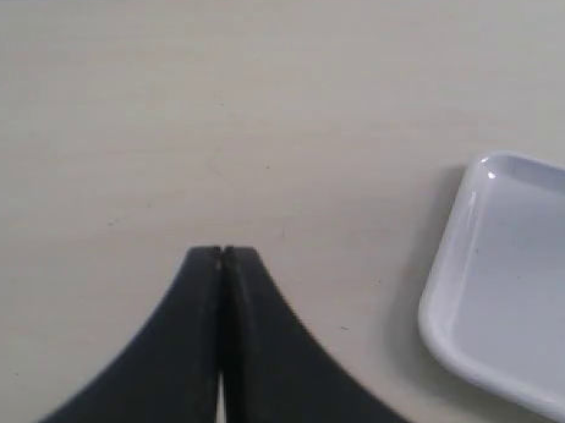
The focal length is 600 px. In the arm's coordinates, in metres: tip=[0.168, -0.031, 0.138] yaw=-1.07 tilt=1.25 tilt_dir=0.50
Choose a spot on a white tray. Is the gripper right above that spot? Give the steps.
White tray: at (467, 283)
Going straight down, the gripper lands: below the picture
Error right in the picture ≈ 0.136 m
Error up in the picture ≈ 0.136 m
Picture right, in the arm's axes = (cos(yaw), sin(yaw)) = (cos(-1.07), sin(-1.07)) = (0.480, -0.877)
Picture up, in the arm's axes = (-sin(yaw), cos(yaw)) = (0.877, 0.480)
Move = error right × picture right + error up × picture up = 0.136 × (0.480, -0.877) + 0.136 × (0.877, 0.480) = (0.185, -0.054) m
New position = tip + move = (0.168, -0.031) + (0.185, -0.054) = (0.353, -0.085) m
Length of the move = √(0.185² + (-0.054)²) = 0.193 m
Lined up (within 0.02 m)? 0.193 ≥ 0.02, so no
